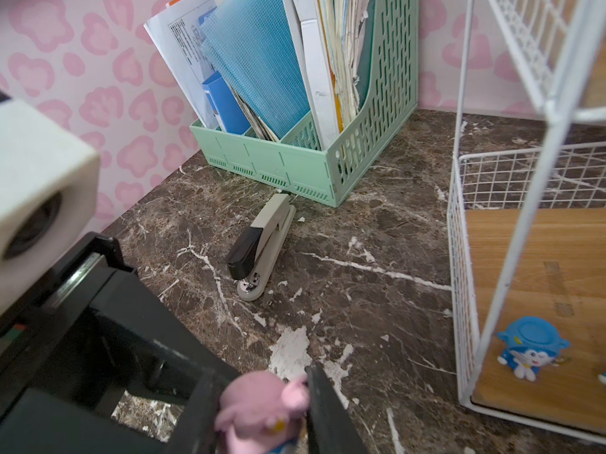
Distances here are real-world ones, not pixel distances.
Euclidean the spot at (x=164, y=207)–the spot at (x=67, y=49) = 308 mm
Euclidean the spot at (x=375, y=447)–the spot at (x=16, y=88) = 680 mm
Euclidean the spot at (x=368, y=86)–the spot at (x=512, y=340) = 313 mm
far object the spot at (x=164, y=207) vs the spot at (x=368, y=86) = The spot at (x=164, y=207)
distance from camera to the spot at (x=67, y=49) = 458 mm
